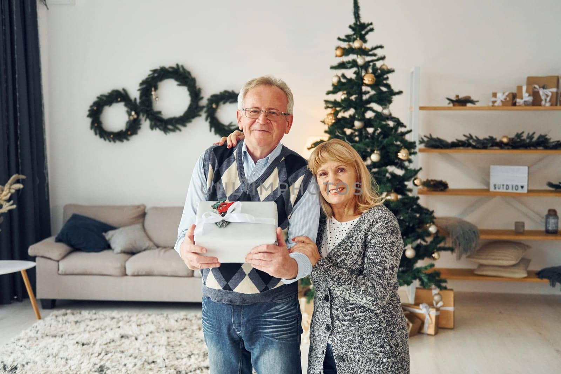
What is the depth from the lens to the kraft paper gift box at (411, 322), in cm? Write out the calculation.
Edge pixels: (406, 310), (411, 336)
Real size parallel to the image plane ≈ 19.3 cm
Apparent size = √((411 − 406)² + (336 − 310)²) = 26 px
Focal length ≈ 490 px
Distance from the camera = focal length × real size ÷ apparent size = 490 × 19.3 ÷ 26 = 363.7 cm
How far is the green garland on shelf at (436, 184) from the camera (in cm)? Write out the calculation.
Edge pixels: (420, 183), (448, 186)
Real size parallel to the image plane ≈ 23.9 cm
Apparent size = √((448 − 420)² + (186 − 183)²) = 28 px
Distance from the camera = focal length × real size ÷ apparent size = 490 × 23.9 ÷ 28 = 418.2 cm
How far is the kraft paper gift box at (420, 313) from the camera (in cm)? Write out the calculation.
Edge pixels: (404, 311), (439, 311)
Real size parallel to the image plane ≈ 25.8 cm
Apparent size = 439 − 404 = 35 px
Distance from the camera = focal length × real size ÷ apparent size = 490 × 25.8 ÷ 35 = 361.2 cm
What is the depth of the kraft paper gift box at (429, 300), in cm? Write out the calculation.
Edge pixels: (443, 289), (443, 328)
Real size parallel to the image plane ≈ 29.5 cm
Apparent size = 328 − 289 = 39 px
Distance from the camera = focal length × real size ÷ apparent size = 490 × 29.5 ÷ 39 = 370.6 cm
